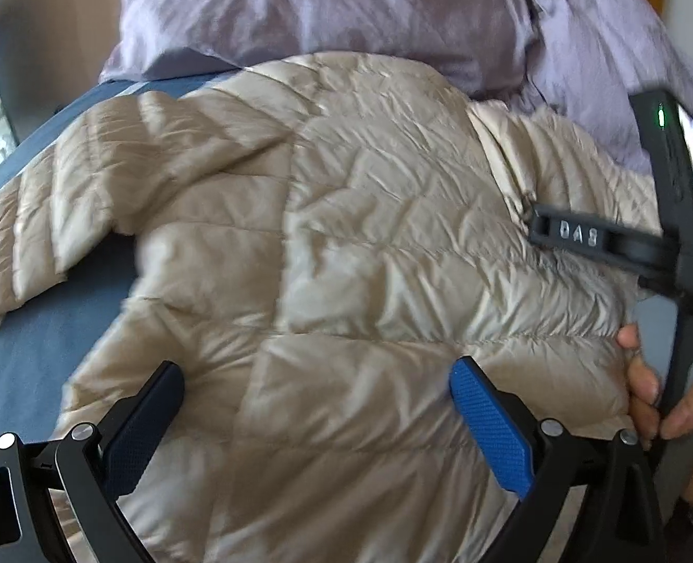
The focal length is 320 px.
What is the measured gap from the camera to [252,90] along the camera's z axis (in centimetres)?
22.1

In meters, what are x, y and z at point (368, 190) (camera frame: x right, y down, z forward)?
(0.012, -0.046, 0.158)

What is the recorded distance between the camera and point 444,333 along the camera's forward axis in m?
0.115

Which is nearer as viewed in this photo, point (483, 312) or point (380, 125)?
point (483, 312)

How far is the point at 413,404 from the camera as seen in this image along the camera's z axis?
0.097m

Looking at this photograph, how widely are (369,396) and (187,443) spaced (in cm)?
6.0

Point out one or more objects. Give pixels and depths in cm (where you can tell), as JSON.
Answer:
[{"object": "blue sheet", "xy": [38, 348]}, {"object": "beige quilted jacket", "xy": [319, 255], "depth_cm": 12.7}]

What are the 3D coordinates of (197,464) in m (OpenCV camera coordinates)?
(-0.044, 0.057, 0.079)

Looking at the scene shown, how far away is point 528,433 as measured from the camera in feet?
0.218

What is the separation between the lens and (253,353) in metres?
0.103

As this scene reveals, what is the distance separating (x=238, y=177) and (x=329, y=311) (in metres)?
0.089

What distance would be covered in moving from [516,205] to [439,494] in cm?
15.8

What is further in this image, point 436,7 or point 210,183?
point 436,7

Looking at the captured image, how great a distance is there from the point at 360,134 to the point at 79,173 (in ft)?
0.577

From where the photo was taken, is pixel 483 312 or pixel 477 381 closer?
pixel 477 381

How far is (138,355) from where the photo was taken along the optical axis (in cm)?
9.2

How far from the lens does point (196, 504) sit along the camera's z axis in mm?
72

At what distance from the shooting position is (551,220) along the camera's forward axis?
0.137 metres
